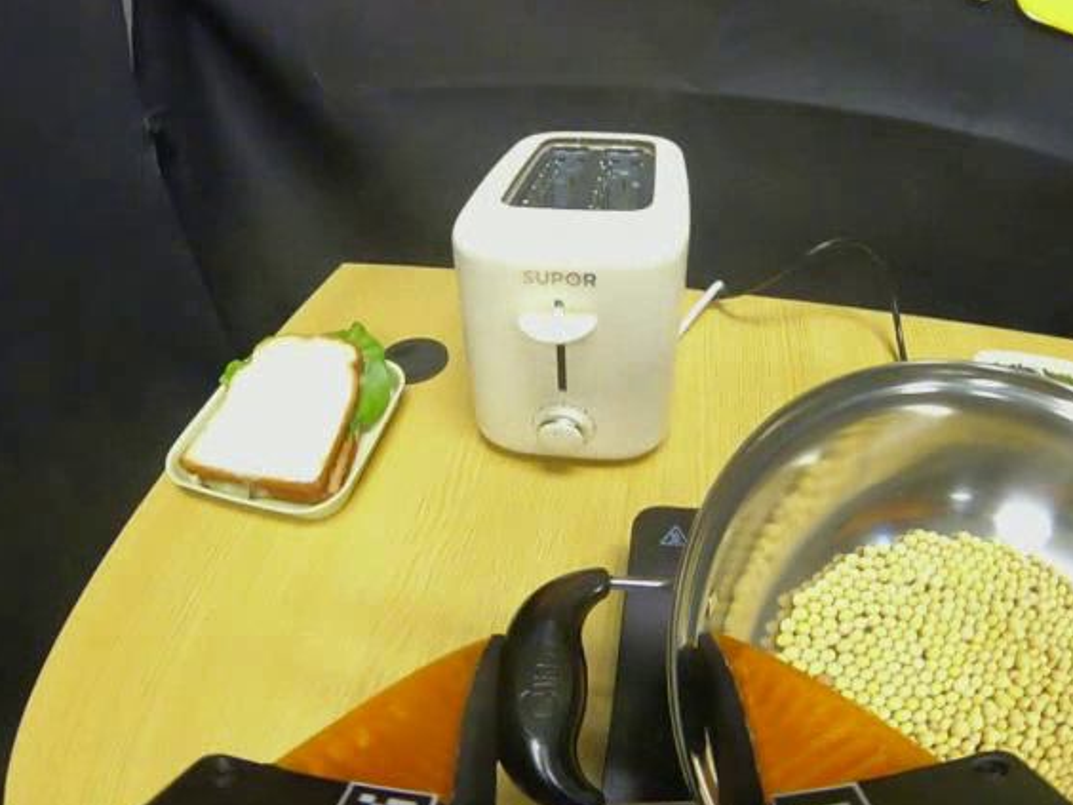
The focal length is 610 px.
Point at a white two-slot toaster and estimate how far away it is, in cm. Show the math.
Position in the image: (569, 292)
Edge pixels: (459, 297), (683, 297)
Apparent size = 683 - 459 = 224 px
Real size ≈ 11.0 cm
Distance = focal length × real size / apparent size = 610 × 11.0 / 224 = 30.0 cm
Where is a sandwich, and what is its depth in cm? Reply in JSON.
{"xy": [284, 413], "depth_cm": 31.5}
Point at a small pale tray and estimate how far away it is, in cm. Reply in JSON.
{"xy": [290, 509], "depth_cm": 29.0}
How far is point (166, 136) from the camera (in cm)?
44.4
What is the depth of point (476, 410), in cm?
35.1
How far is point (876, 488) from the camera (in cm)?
21.4
